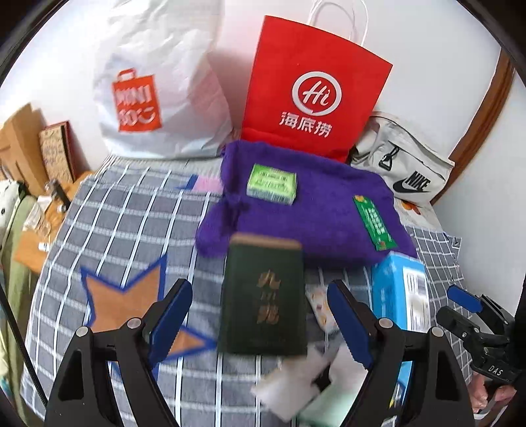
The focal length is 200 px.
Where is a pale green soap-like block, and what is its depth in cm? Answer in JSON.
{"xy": [272, 183], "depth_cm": 30.1}
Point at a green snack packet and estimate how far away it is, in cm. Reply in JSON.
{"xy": [375, 222], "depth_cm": 34.5}
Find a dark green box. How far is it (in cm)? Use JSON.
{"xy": [263, 296], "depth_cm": 17.2}
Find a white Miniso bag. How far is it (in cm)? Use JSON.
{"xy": [158, 99], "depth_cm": 20.2}
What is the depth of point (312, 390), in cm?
15.1
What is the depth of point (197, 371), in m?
0.17
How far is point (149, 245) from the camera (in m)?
0.23
